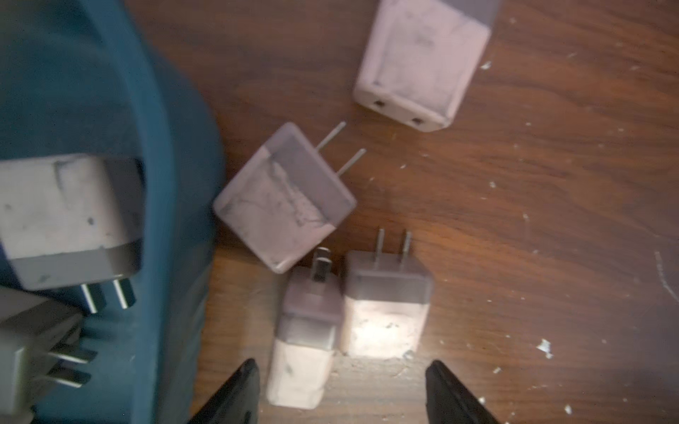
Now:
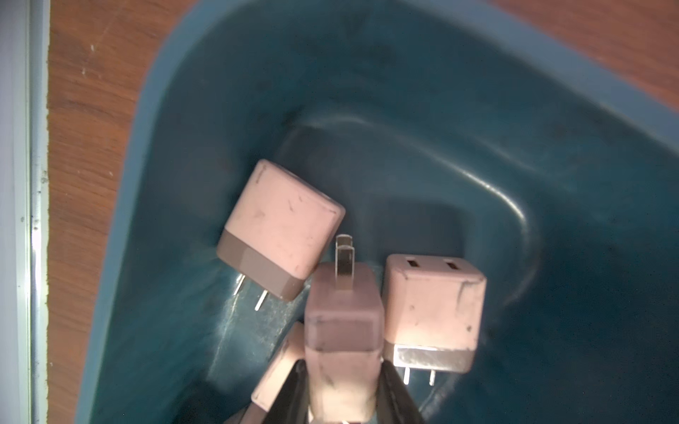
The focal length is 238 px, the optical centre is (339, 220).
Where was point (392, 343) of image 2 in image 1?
moved
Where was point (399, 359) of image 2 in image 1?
moved
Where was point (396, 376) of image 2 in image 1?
on the gripper
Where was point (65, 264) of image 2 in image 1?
out of view
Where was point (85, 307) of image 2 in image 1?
out of view
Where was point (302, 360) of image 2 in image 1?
on the gripper
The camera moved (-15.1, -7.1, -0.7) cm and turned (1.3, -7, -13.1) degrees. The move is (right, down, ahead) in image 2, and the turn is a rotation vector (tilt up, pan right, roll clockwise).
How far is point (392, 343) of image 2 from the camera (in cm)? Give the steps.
Same point in image 1: it moved, so can't triangulate
Estimated depth ≈ 10.7 cm
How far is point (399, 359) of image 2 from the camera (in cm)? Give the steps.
Same point in image 1: it moved, so can't triangulate
Estimated depth ≈ 10.8 cm
